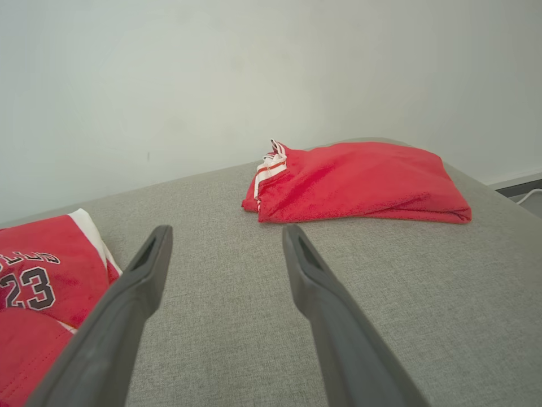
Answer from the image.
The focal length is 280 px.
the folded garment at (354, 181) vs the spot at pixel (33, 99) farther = spot at pixel (33, 99)
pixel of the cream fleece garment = not in this picture
